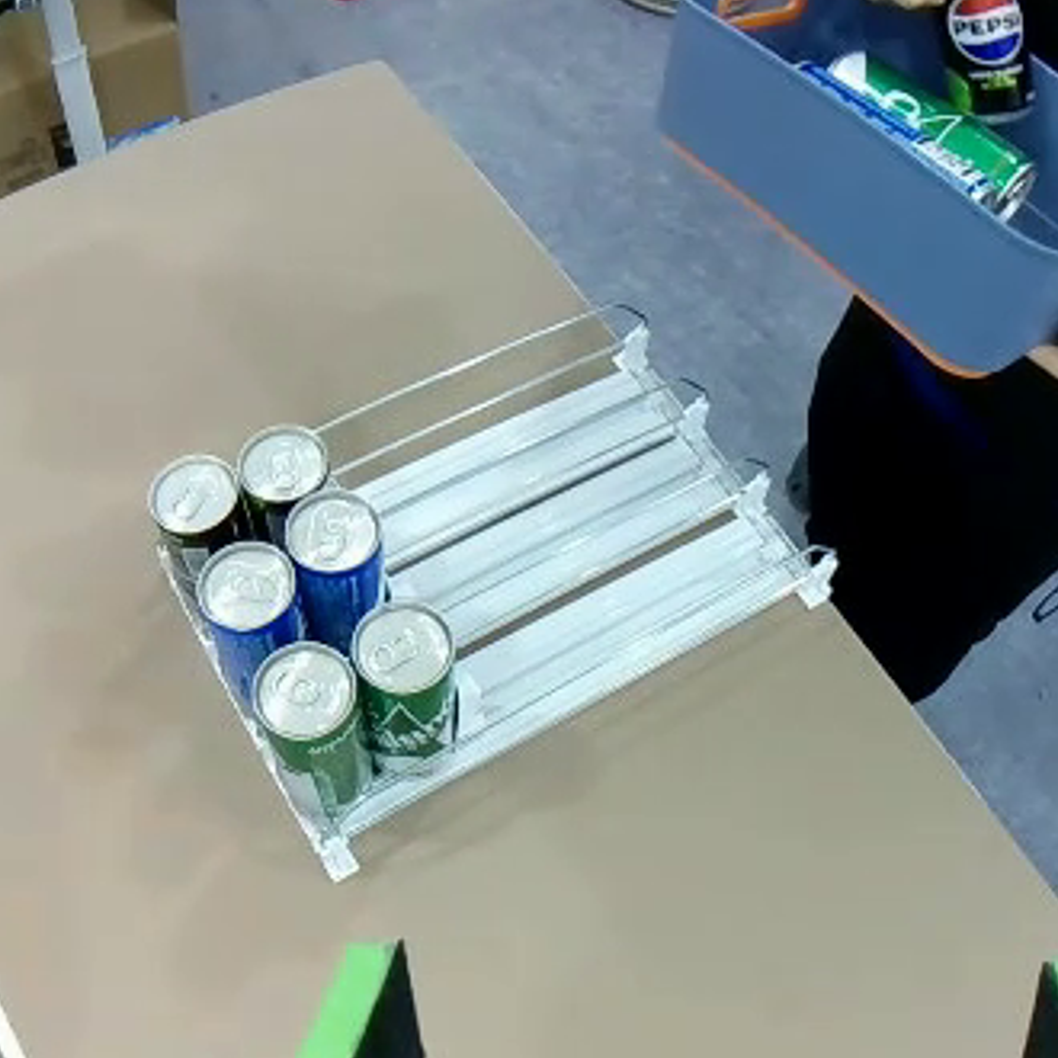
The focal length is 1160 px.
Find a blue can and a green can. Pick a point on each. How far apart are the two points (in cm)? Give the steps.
Blue can: pixel (331, 530), depth: about 58.4 cm
Green can: pixel (402, 646), depth: about 56.5 cm
Gap in the image plane: about 7.6 cm
Depth gap = 58.4 - 56.5 = 1.9 cm
Straight-line distance = sqrt(gap in the image plane^2 + depth gap^2) = sqrt(7.6^2 + 1.9^2) = 7.8 cm
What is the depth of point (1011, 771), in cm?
180.4
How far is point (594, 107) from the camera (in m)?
2.24
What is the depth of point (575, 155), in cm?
216.8
